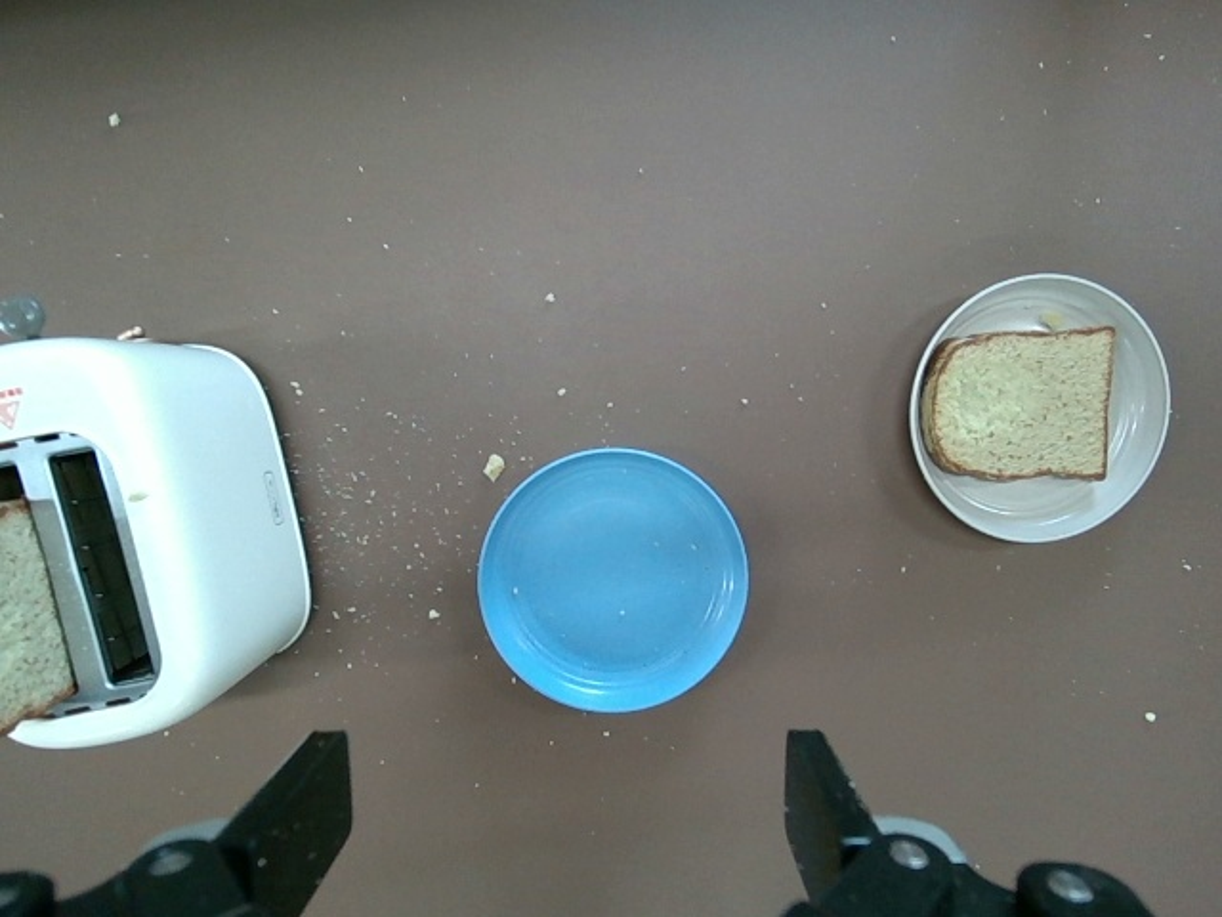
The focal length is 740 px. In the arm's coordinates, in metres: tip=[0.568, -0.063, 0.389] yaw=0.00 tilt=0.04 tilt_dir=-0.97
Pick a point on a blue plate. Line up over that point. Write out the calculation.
Blue plate: at (613, 562)
Going straight down, the gripper lands at: (591, 487)
Offset right in the image ≈ 0.015 m
Offset up in the image ≈ -0.058 m
Image right, in the arm's axes = (cos(yaw), sin(yaw)) = (cos(0.00), sin(0.00)) = (1.000, 0.000)
Image up, in the arm's axes = (-sin(yaw), cos(yaw)) = (0.000, 1.000)
Move = offset right · image right + offset up · image up = 0.015 · (1.000, 0.000) + (-0.058) · (0.000, 1.000) = (0.015, -0.058) m
New position = tip + move = (0.568, -0.063) + (0.015, -0.058) = (0.583, -0.121) m
Distance to move = √(0.015² + (-0.058)²) = 0.060 m
Lined up before moving (within 0.02 m)? 0.060 ≥ 0.02, so no
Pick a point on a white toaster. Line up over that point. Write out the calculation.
White toaster: at (142, 444)
Going straight down, the gripper lands at: (591, 487)
Offset right in the image ≈ -0.233 m
Offset up in the image ≈ 0.051 m
Image right, in the arm's axes = (cos(yaw), sin(yaw)) = (cos(0.00), sin(0.00)) = (1.000, 0.000)
Image up, in the arm's axes = (-sin(yaw), cos(yaw)) = (0.000, 1.000)
Move = offset right · image right + offset up · image up = -0.233 · (1.000, 0.000) + 0.051 · (0.000, 1.000) = (-0.233, 0.051) m
New position = tip + move = (0.568, -0.063) + (-0.233, 0.051) = (0.335, -0.012) m
Distance to move = √((-0.233)² + 0.051²) = 0.239 m
Lined up before moving (within 0.02 m)? 0.239 ≥ 0.02, so no
